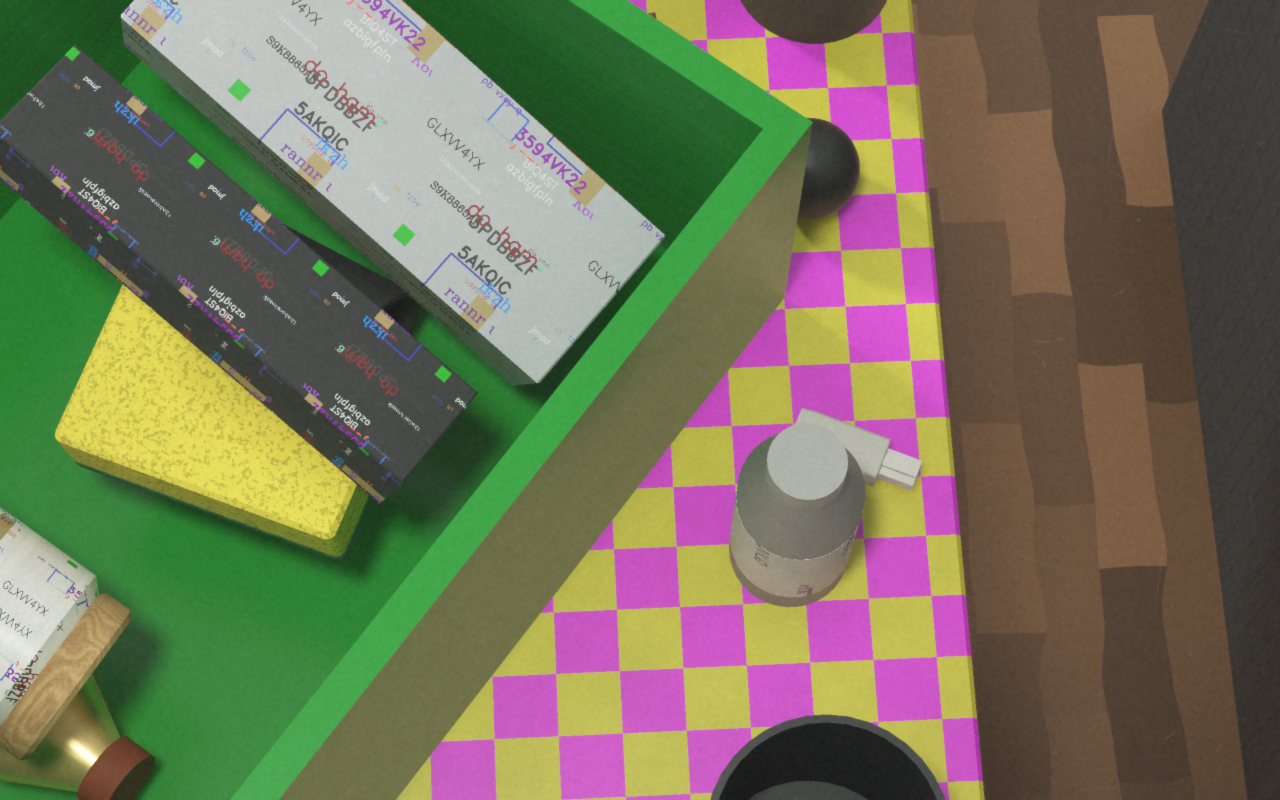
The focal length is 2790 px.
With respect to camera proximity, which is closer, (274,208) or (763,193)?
(763,193)

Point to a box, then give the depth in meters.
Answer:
(228, 275), 0.996 meters

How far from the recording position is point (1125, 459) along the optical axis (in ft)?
6.109

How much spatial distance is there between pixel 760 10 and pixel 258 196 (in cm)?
23.1

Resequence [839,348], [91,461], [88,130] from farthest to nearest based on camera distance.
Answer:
[839,348] → [91,461] → [88,130]

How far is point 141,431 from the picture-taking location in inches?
41.02

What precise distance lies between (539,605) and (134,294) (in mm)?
203

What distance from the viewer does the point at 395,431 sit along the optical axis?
100.2 cm

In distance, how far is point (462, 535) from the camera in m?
0.962

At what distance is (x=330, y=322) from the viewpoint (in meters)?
1.004

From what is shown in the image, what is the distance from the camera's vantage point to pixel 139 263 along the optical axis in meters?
0.993

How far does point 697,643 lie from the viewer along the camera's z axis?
3.692ft

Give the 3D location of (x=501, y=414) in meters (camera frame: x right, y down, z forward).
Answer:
(-0.057, 0.006, 1.155)

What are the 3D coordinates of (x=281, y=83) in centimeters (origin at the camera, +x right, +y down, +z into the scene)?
(-13.2, -11.7, 102.9)

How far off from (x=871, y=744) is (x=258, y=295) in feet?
0.907

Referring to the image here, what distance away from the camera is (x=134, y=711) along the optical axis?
111.0 cm

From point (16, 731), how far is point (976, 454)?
974 millimetres

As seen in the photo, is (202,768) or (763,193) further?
(202,768)
